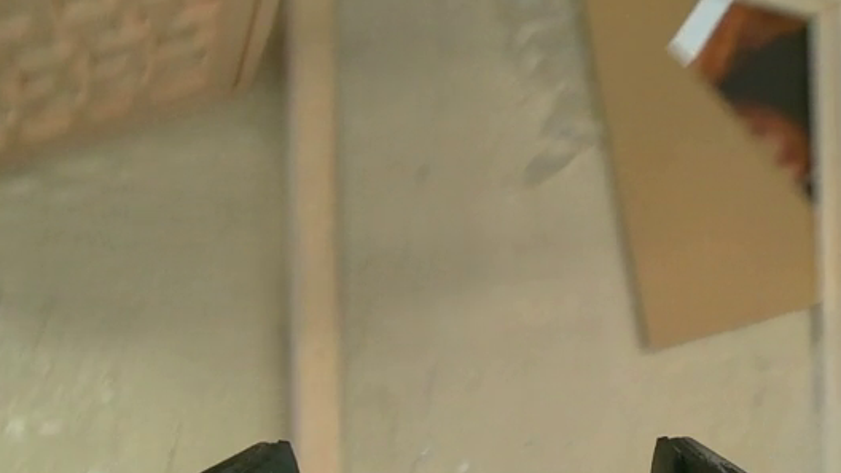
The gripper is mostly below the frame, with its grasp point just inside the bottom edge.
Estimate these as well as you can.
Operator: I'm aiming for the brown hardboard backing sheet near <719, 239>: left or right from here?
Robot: right
